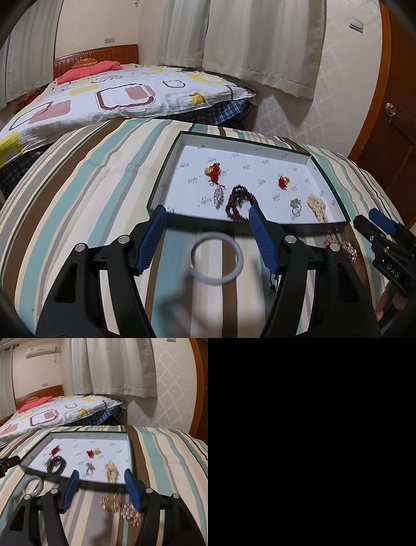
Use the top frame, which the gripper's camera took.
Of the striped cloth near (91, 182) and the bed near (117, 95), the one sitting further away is the bed.
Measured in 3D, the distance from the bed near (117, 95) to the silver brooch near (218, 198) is six hundred ten millimetres.
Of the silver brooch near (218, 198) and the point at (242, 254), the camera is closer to the point at (242, 254).
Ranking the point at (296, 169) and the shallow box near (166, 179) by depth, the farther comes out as the point at (296, 169).
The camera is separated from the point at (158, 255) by one hundred sixty-four millimetres.
